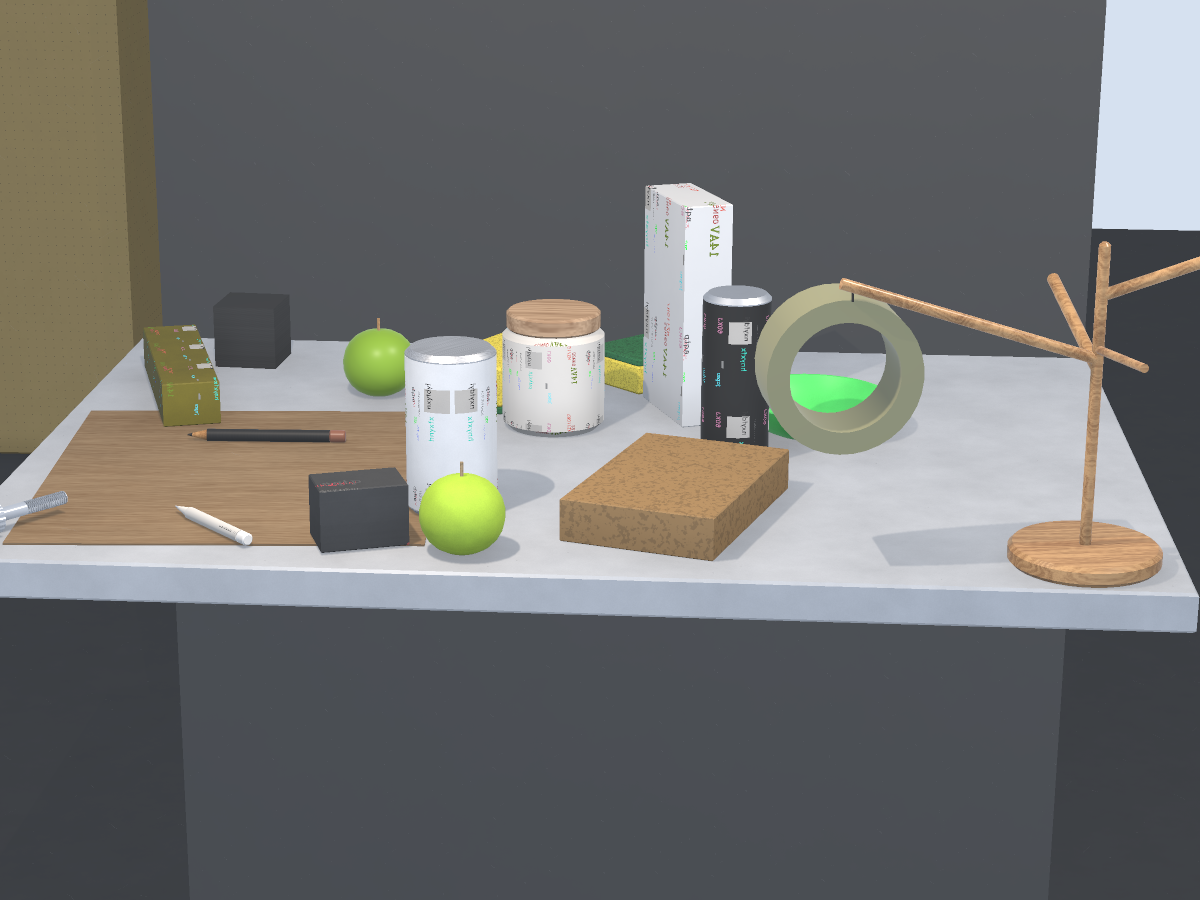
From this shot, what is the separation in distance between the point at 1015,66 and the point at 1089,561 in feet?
2.443

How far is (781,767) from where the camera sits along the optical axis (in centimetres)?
251.0

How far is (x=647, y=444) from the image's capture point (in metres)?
1.873

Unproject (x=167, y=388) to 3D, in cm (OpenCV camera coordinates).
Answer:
(-34.8, -5.0, 200.5)

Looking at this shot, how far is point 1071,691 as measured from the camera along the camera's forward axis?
3.427 meters

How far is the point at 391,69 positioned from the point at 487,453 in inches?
25.85

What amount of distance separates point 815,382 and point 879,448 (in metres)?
0.118

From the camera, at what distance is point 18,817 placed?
9.936 feet

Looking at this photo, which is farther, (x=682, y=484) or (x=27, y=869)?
(x=27, y=869)

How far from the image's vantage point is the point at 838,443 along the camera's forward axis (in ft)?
5.485

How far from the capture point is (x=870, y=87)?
2.304 metres

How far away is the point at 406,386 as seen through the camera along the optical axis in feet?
5.855

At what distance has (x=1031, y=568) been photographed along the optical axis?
1687 millimetres

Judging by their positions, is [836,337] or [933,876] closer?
[836,337]

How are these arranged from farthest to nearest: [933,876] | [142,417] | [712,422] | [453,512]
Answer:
[933,876] → [142,417] → [712,422] → [453,512]

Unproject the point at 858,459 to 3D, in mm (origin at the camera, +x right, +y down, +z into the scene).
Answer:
(202, 7, 1946)

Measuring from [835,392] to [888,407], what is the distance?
15.38 inches
